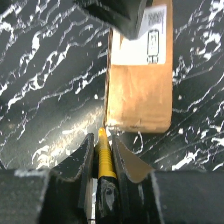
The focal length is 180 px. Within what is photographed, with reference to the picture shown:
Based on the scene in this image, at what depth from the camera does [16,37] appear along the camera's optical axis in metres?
0.341

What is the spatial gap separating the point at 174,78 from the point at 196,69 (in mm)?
33

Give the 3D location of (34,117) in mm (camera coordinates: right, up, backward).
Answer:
(-132, -10, -306)

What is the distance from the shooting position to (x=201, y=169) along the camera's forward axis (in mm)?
249

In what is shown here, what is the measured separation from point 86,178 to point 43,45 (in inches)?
12.42

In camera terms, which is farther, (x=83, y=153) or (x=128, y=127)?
(x=128, y=127)

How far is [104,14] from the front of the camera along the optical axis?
0.182 m

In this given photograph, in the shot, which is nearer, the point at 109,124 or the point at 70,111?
the point at 109,124

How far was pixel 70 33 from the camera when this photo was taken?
0.320 metres

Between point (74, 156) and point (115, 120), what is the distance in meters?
0.114

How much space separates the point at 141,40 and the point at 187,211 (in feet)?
0.702

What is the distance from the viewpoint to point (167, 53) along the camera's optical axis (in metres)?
0.210

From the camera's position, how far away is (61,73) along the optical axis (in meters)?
0.311

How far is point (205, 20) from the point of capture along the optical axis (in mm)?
282

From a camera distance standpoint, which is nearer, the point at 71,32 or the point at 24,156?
the point at 24,156

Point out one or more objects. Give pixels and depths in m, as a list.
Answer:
- yellow knife (103, 154): 0.115 m
- box (141, 89): 0.208 m

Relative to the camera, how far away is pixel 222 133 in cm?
25.2

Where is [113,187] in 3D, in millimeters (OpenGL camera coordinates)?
(1, -36, -86)
